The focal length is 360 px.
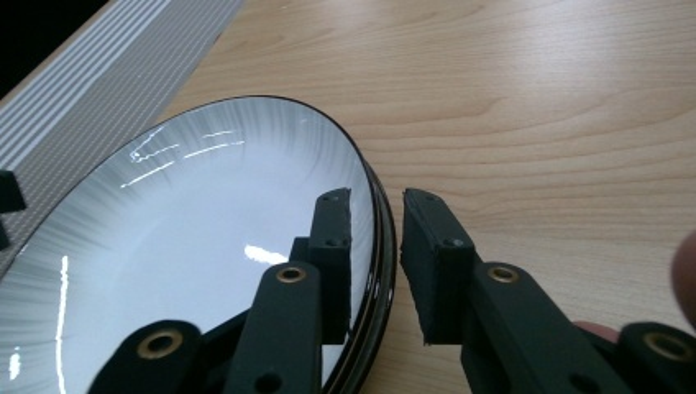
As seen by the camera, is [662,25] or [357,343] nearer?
[357,343]

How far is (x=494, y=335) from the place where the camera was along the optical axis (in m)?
0.061

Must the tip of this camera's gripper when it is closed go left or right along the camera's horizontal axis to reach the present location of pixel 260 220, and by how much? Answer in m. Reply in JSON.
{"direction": "left", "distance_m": 0.052}

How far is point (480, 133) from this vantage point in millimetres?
187

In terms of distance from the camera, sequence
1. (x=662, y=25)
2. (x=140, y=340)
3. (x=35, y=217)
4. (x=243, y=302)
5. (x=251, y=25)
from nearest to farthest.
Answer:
(x=140, y=340) < (x=243, y=302) < (x=662, y=25) < (x=35, y=217) < (x=251, y=25)

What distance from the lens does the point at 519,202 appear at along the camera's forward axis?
0.159 m

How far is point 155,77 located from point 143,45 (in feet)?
0.327

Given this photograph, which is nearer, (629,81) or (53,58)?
(629,81)

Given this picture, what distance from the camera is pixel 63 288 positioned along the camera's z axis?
0.173 m

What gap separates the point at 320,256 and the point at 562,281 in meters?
0.108

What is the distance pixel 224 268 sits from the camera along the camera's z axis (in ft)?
0.564

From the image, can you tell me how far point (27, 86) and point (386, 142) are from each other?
527 millimetres

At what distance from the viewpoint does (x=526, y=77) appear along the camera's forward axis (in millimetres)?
199

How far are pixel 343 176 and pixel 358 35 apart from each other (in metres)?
0.175

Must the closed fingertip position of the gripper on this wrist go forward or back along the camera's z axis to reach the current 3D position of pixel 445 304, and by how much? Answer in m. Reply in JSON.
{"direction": "back", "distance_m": 0.036}

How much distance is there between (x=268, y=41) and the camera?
1.052 ft

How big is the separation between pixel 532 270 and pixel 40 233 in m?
0.227

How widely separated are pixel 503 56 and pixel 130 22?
19.43 inches

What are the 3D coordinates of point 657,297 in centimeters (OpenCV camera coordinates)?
(10.7, 3.5, 12.3)

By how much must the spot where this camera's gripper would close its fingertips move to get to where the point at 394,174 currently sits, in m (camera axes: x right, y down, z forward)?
(0.016, -0.018, 0.077)

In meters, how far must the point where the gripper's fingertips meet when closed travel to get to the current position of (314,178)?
0.060

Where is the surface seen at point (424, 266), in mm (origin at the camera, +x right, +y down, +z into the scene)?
(17, 16, 80)

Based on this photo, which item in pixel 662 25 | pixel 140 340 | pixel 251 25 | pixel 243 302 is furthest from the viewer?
pixel 251 25

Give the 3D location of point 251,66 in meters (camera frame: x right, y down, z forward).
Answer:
(-0.081, -0.111, 0.304)

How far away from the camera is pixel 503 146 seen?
0.582ft

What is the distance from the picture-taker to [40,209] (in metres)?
0.279

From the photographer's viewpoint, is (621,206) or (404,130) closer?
(621,206)
